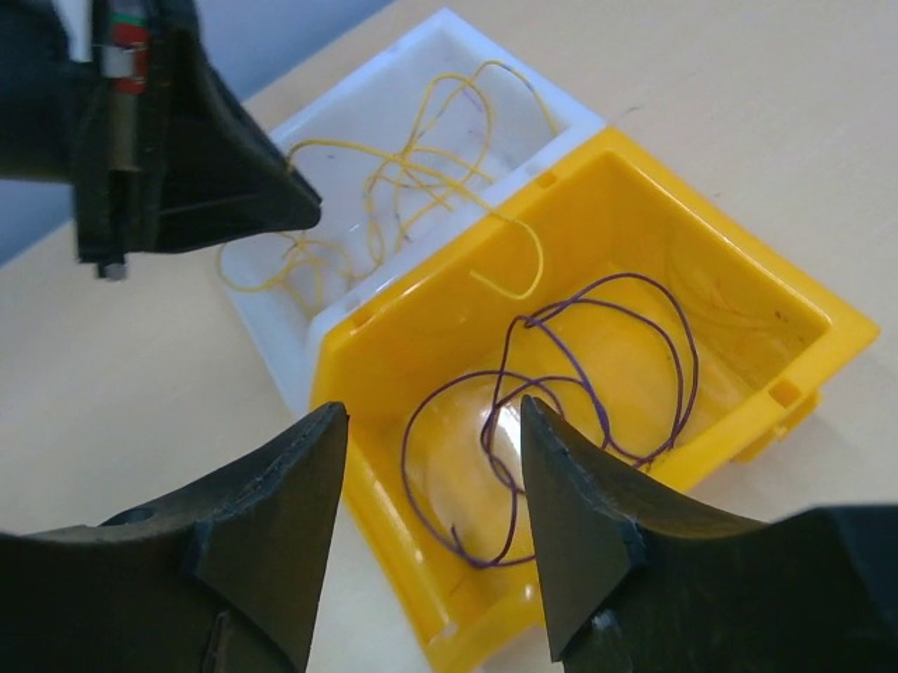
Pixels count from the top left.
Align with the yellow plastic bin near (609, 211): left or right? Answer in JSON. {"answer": "right"}
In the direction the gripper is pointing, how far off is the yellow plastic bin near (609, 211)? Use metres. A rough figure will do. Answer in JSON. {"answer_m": 0.11}
